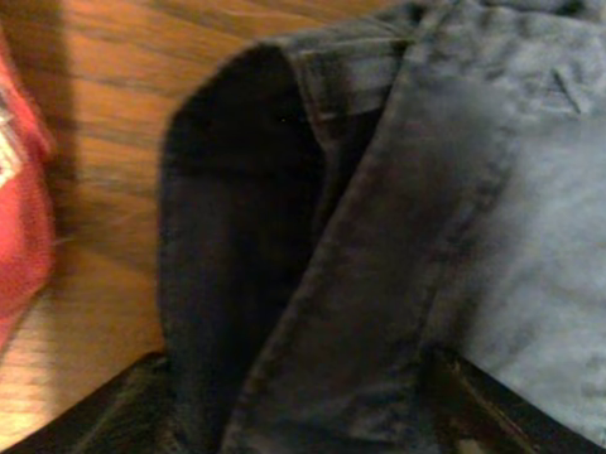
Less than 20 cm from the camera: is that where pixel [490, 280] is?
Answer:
Yes
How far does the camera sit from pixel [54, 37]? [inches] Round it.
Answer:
4 in
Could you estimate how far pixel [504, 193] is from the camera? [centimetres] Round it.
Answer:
10 cm
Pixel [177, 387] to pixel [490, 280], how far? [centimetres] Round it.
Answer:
8 cm
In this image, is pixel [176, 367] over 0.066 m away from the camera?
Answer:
Yes
